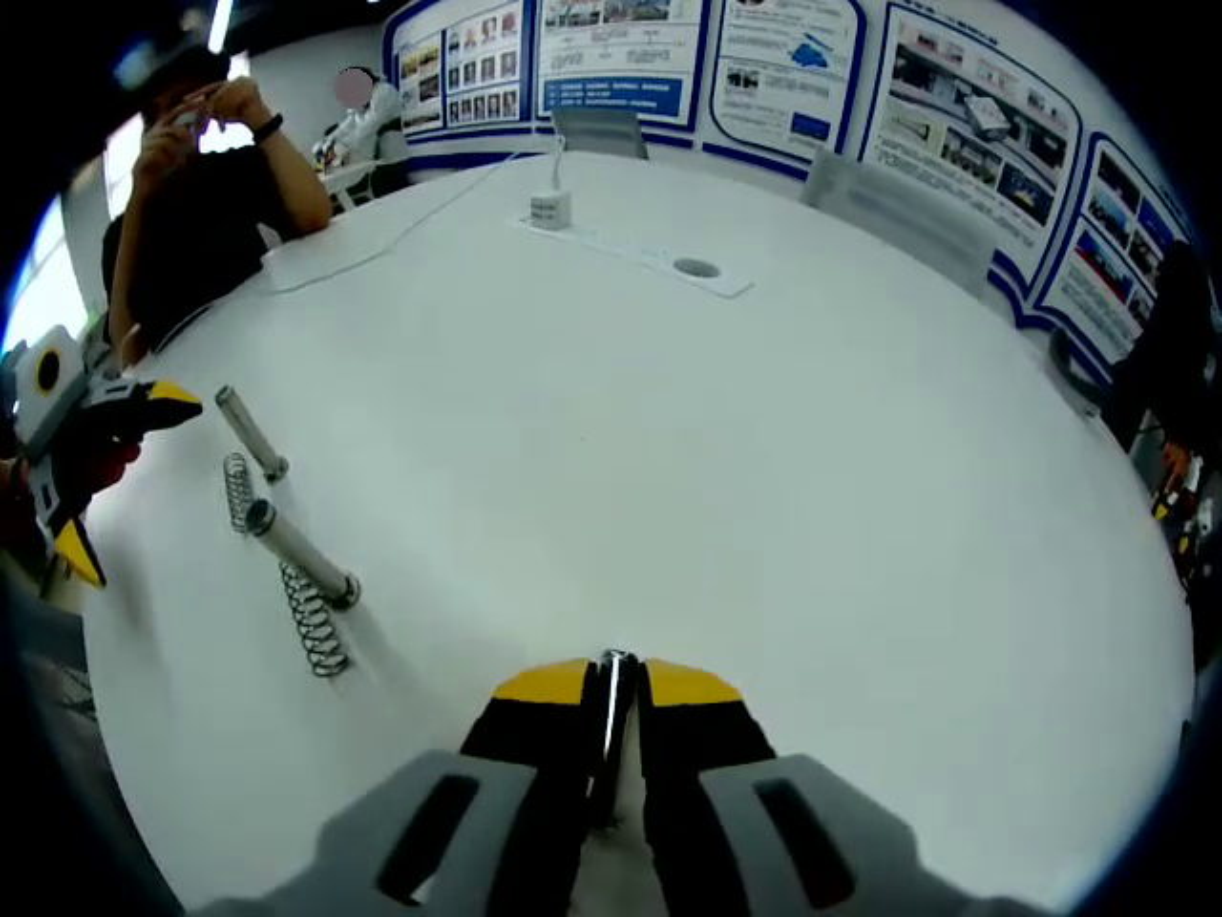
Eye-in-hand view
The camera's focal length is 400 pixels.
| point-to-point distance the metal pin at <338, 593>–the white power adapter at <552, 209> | 37 cm. |
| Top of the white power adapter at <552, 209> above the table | 4 cm. |
